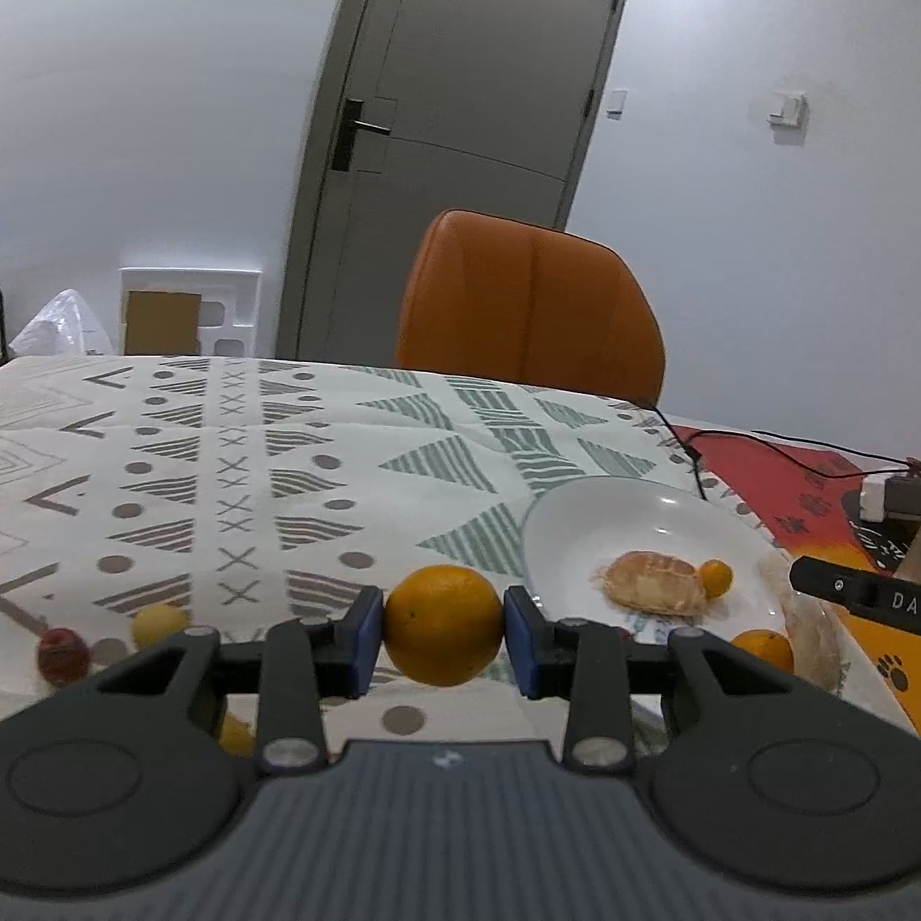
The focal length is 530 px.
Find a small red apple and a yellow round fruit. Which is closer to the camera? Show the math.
Small red apple: pixel (63, 654), depth ≈ 16.0 cm
Yellow round fruit: pixel (445, 612), depth ≈ 12.6 cm
Comparison: 12.6 < 16.0
Closer to the camera: yellow round fruit
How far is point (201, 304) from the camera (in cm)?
144.3
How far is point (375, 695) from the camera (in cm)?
20.8
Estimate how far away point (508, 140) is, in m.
1.434
